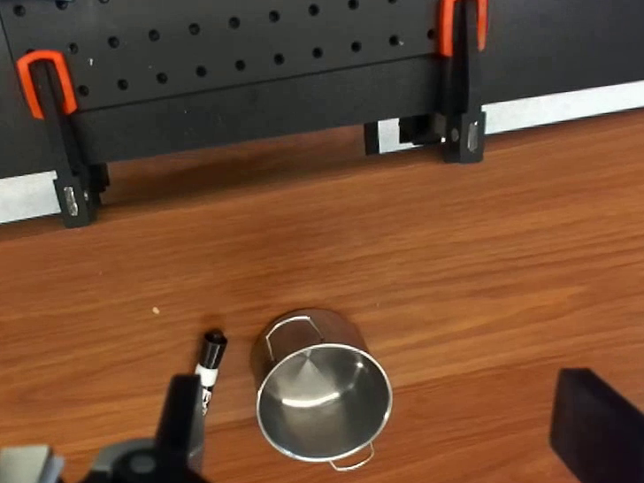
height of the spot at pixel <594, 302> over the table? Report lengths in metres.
0.000
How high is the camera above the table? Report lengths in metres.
0.440
